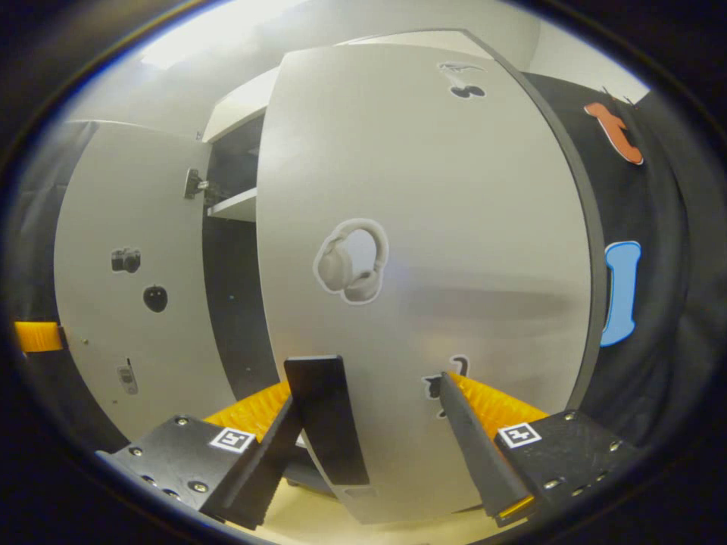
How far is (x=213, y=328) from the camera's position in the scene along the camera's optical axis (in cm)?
33.9

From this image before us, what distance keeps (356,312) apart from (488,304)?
0.082 m

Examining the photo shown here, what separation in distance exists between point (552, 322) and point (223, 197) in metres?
0.495

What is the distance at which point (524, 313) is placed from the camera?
0.126 metres

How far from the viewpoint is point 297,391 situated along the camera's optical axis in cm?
11.6

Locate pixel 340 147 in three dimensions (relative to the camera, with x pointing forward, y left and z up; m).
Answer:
(0.150, 0.017, 0.100)

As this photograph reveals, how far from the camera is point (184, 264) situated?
290 millimetres

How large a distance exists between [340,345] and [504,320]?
105 mm

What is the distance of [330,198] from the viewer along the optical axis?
0.151 metres

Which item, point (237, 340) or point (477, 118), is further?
point (237, 340)

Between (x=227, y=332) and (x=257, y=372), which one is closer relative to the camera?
(x=227, y=332)

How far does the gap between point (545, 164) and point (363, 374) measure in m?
0.213

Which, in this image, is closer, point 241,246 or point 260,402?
point 260,402

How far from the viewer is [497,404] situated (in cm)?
9.0

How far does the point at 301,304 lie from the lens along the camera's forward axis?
0.152 m

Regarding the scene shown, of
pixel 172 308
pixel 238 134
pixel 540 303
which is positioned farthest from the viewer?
pixel 238 134

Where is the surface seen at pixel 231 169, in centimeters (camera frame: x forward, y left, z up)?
(38.6, 26.1, 23.1)

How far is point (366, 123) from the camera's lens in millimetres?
147

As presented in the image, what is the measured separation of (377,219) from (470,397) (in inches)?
5.08

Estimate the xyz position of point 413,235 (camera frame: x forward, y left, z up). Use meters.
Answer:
(0.141, -0.030, 0.025)

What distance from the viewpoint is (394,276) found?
143mm

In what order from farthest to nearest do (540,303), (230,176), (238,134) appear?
(230,176), (238,134), (540,303)

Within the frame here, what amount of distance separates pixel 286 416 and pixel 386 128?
0.688 ft
